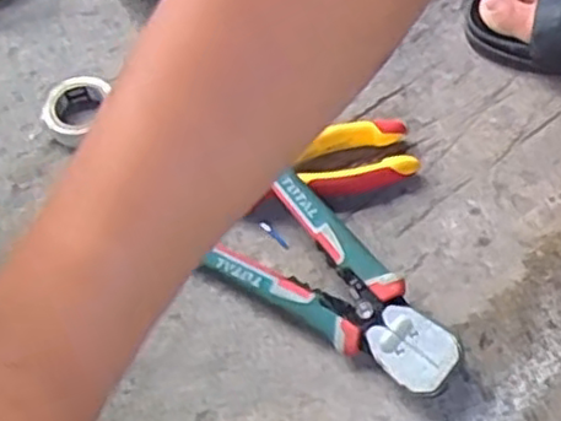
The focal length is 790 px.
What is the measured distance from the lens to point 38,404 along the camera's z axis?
259 mm

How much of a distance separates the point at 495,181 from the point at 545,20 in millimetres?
134

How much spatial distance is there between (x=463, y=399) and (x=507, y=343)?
5.0 cm

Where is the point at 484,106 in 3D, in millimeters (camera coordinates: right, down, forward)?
(161, -82, 619)

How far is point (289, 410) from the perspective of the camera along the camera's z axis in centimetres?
50.4

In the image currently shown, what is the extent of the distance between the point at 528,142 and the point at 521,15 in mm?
105

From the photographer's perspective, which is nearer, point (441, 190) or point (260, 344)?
point (260, 344)

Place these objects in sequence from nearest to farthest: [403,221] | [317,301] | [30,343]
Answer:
[30,343] → [317,301] → [403,221]

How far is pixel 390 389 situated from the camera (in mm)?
504

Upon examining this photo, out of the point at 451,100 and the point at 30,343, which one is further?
the point at 451,100

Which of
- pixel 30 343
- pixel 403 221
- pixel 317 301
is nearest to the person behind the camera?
pixel 30 343

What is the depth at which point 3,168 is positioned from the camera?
2.031 feet

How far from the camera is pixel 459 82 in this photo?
631mm

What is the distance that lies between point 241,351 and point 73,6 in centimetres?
36.3

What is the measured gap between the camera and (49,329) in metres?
0.264

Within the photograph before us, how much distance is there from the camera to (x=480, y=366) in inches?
20.02

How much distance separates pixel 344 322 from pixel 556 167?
0.210 metres

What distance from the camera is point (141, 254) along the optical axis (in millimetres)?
272

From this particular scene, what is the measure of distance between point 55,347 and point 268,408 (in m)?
0.263

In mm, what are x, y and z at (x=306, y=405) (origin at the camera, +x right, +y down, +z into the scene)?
(17, 125, 505)

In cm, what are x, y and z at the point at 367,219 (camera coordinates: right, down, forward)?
(6.4, 0.6, 57.2)

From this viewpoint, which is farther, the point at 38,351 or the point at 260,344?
the point at 260,344

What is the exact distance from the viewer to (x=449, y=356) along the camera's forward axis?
48.2 centimetres
